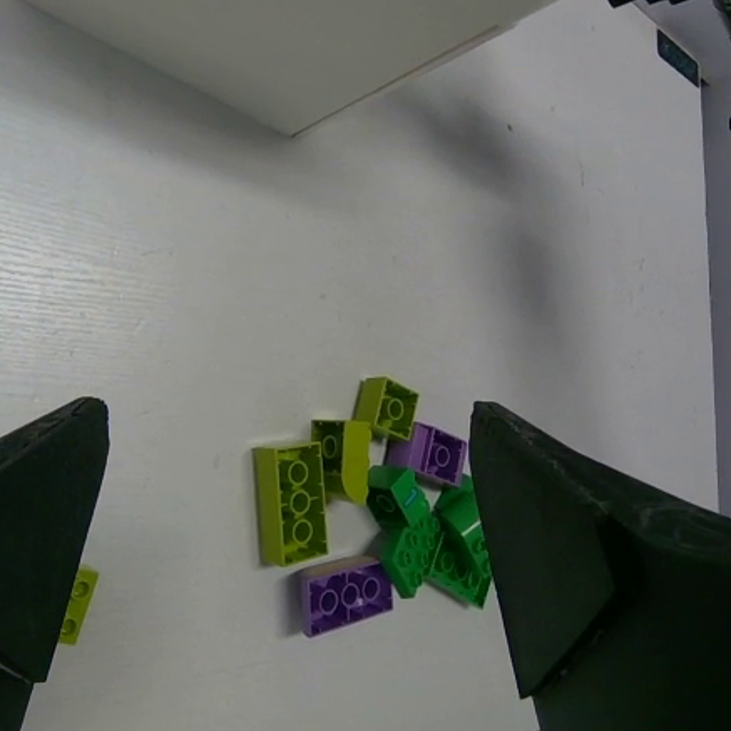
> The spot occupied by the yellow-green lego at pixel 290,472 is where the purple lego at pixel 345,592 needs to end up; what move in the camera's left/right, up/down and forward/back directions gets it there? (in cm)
left by 3.1 / up by 7.5 / back by 2.3
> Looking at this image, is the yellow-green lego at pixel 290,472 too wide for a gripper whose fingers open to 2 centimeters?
Yes.
